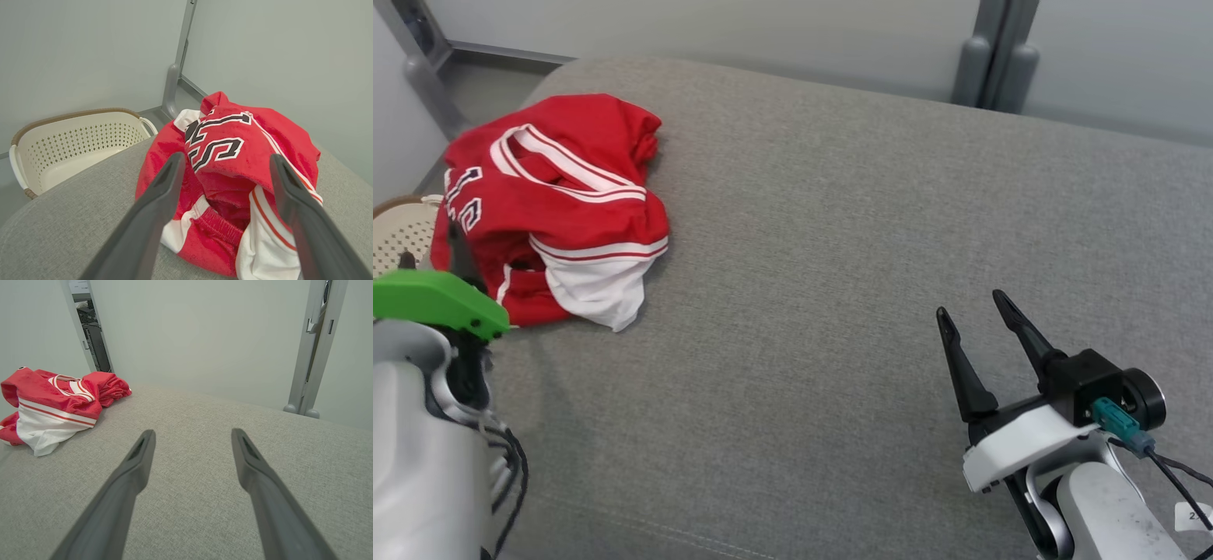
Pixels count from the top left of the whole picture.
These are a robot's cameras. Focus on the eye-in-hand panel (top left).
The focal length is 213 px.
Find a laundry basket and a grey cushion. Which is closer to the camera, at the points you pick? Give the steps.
Laundry basket: at (84, 138), depth ~ 60.2 cm
Grey cushion: at (49, 242), depth ~ 19.3 cm
Depths: 19.3 < 60.2
Answer: grey cushion
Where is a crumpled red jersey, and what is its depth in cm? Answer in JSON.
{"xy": [240, 143], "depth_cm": 17.4}
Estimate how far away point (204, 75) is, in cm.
90.5
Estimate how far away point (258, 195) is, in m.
0.180
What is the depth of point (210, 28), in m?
0.793
